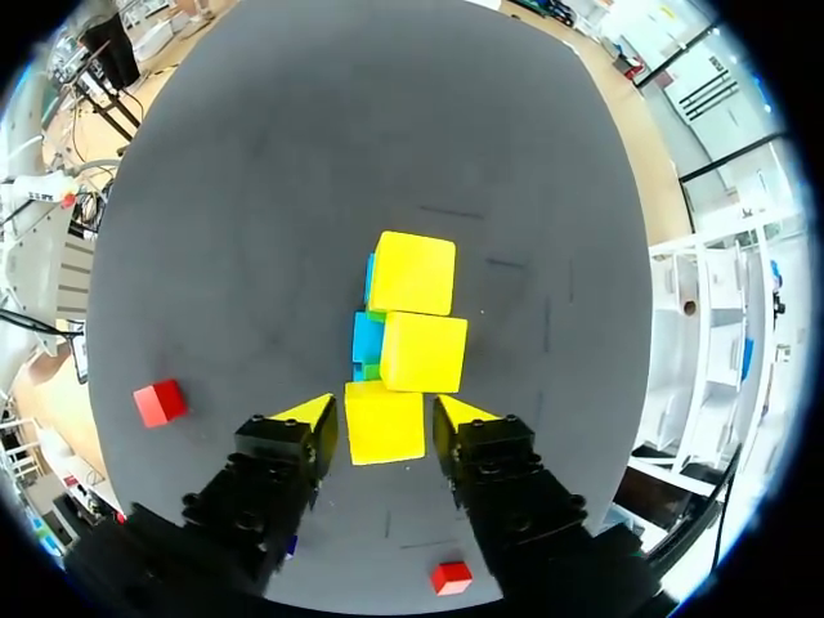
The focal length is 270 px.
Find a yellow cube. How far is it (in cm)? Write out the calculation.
Pixel: (413, 271)
Edges: (372, 270), (454, 278)
Size in pixels = √((454 - 372)² + (278 - 270)²) = 82 px
Physical size ≈ 3.2 cm
Depth = focal length · physical size / size in pixels = 270 · 3.2 / 82 = 10.5 cm
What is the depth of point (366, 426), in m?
0.097
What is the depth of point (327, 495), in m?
0.172
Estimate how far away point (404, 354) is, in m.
0.100
